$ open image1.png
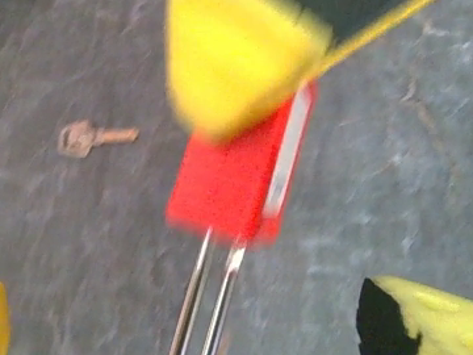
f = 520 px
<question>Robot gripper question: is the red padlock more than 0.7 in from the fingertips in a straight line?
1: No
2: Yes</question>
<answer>2: Yes</answer>
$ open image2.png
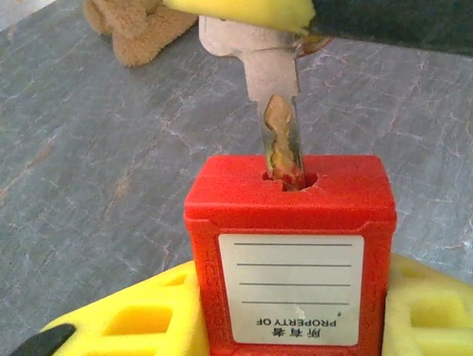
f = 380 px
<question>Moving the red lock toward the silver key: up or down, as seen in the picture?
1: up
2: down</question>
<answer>1: up</answer>
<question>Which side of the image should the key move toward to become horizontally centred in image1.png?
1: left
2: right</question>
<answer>2: right</answer>
